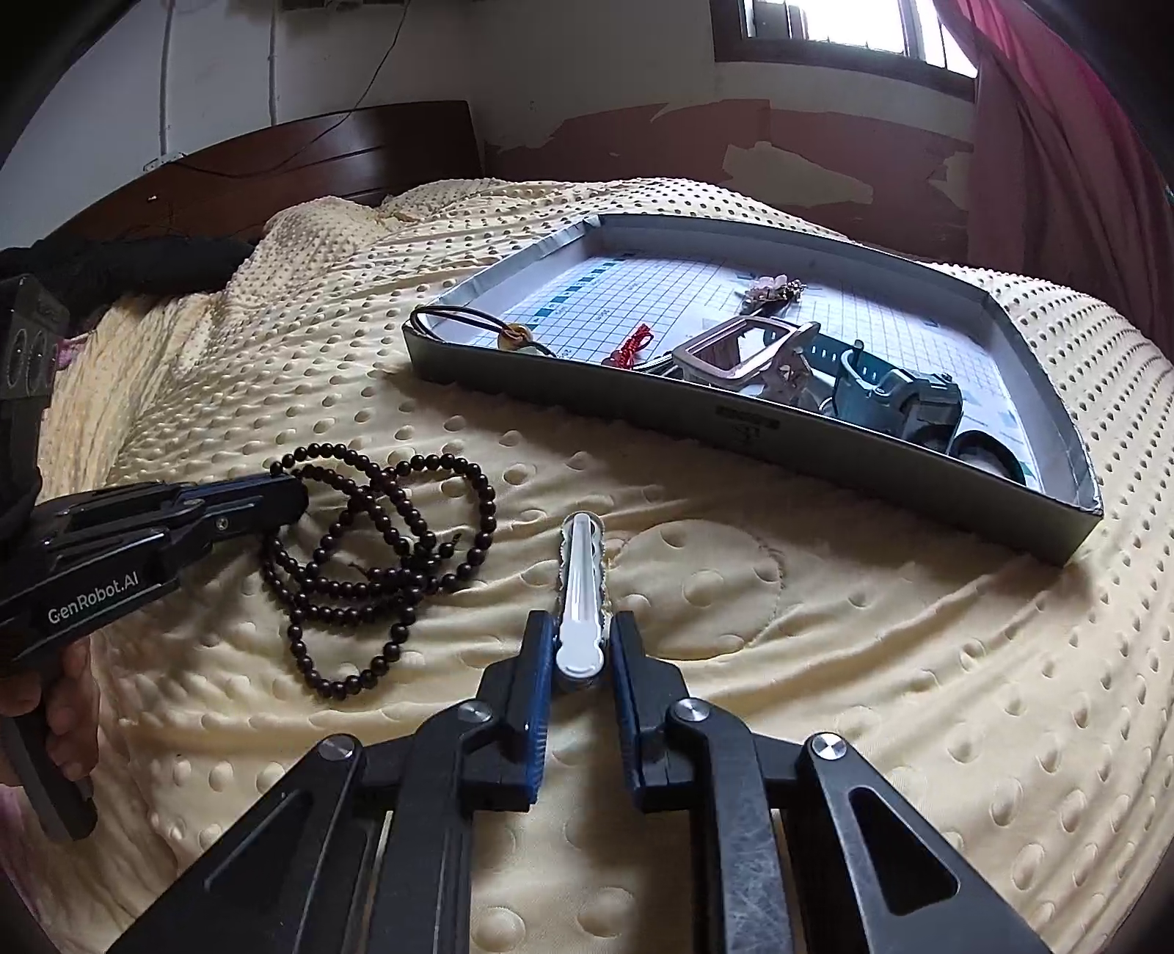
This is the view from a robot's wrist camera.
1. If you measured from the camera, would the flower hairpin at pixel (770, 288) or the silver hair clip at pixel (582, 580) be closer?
the silver hair clip
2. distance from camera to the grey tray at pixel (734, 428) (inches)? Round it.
~6 in
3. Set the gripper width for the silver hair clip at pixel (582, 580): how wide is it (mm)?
~14 mm
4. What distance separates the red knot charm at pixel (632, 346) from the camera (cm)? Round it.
~22 cm
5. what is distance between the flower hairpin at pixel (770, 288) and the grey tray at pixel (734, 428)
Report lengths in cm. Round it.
~16 cm
